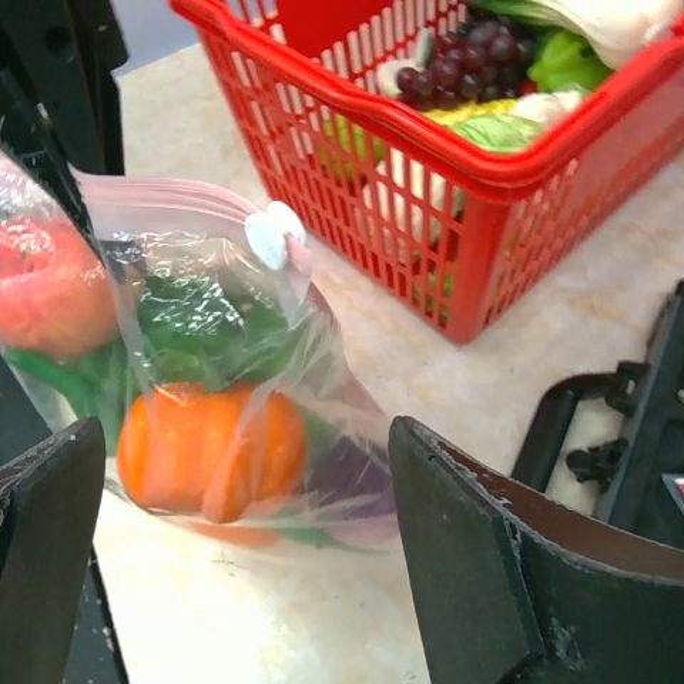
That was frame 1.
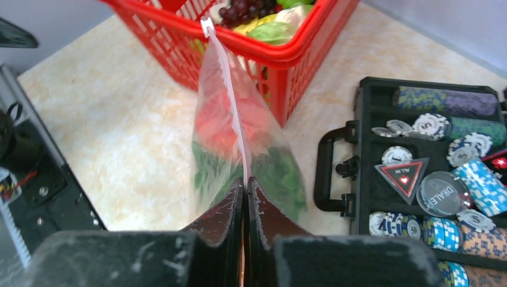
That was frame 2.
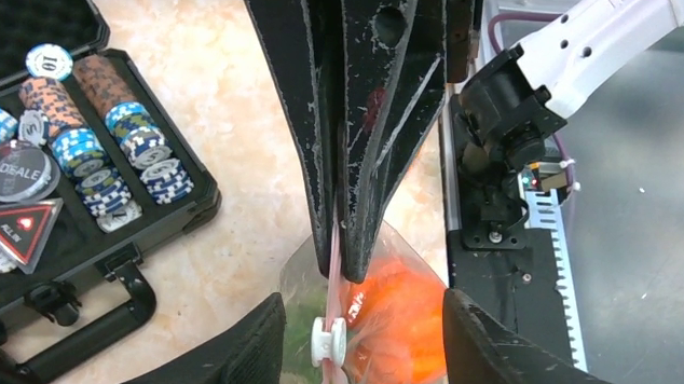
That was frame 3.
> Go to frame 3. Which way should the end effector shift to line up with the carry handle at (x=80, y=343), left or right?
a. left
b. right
a. left
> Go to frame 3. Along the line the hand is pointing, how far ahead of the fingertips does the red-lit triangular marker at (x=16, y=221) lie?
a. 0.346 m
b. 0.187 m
b. 0.187 m
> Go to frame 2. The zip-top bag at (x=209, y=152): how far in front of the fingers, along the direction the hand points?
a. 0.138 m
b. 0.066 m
b. 0.066 m
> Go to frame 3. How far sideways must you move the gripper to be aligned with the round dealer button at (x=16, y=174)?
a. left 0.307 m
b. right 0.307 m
a. left 0.307 m
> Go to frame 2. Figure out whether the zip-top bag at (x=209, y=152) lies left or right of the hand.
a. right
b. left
b. left
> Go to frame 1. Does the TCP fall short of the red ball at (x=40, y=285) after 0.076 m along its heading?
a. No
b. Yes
b. Yes
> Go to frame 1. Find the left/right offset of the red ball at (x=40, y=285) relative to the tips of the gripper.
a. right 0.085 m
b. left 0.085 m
b. left 0.085 m
